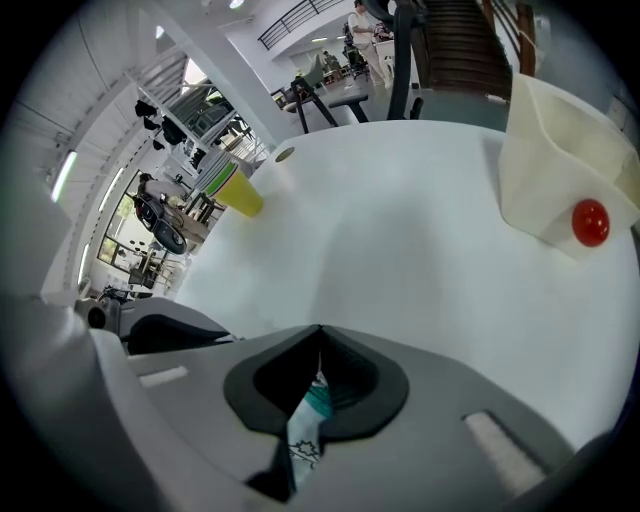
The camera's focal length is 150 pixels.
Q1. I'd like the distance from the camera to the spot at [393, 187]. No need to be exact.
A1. The spot at [393, 187] sits about 16 cm away.

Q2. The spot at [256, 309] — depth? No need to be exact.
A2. 17 cm from the camera.

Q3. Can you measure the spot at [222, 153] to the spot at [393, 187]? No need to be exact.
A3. It's about 24 cm.

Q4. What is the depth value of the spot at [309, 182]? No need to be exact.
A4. About 23 cm.

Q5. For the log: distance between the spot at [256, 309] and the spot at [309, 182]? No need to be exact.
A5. Estimated: 20 cm.

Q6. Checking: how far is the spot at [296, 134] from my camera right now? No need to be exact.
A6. It's roughly 127 cm from the lens.

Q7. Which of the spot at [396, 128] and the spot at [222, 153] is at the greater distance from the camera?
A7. That's the spot at [396, 128].

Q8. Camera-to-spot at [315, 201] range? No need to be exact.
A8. Maybe 21 cm.

